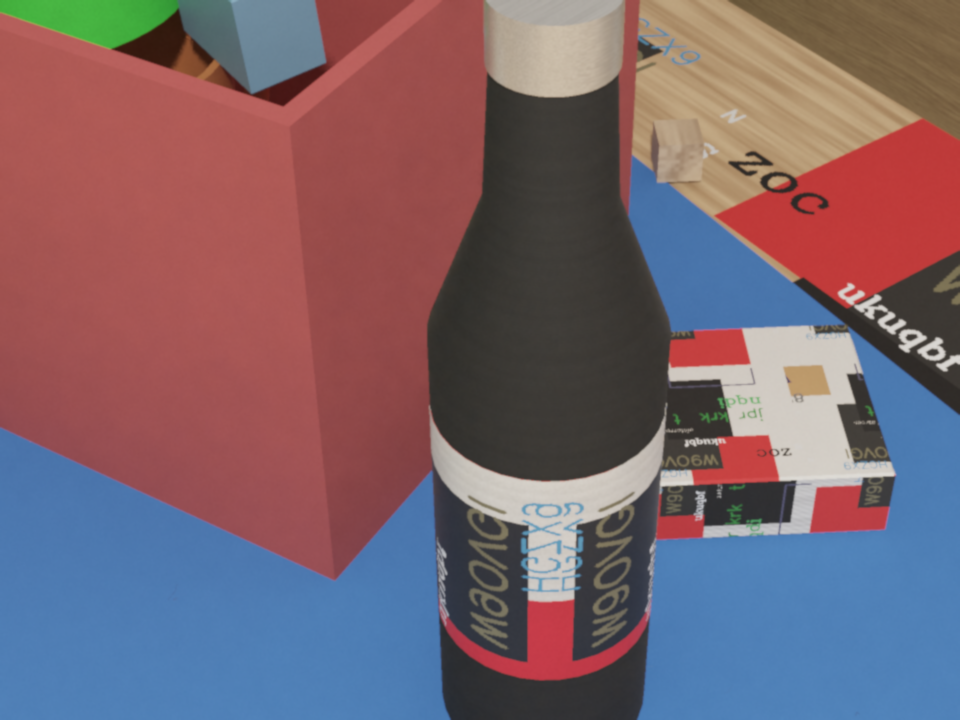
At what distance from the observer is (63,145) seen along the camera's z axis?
49.5cm

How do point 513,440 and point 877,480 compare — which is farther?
point 877,480

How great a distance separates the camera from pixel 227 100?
45.1 cm

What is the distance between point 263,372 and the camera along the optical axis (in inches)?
20.01

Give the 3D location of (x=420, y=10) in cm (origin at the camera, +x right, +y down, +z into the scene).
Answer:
(-1.6, -9.7, 48.4)

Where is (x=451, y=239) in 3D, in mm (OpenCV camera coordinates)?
(-9, -37, 544)

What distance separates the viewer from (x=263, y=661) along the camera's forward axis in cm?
52.9

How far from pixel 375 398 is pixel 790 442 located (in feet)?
0.440

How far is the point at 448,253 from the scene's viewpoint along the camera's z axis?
0.545 meters

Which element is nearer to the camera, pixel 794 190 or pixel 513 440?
pixel 513 440

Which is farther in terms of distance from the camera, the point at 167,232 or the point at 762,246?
the point at 762,246

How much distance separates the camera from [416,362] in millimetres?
551

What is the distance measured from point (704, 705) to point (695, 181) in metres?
0.269

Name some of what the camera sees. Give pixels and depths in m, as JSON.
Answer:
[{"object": "box", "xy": [770, 436], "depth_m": 0.562}, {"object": "bottle", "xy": [547, 390], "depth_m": 0.406}]

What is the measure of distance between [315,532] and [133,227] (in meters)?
0.111

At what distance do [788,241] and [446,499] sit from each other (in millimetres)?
283

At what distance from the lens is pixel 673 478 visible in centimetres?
54.8

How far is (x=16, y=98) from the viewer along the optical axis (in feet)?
1.621
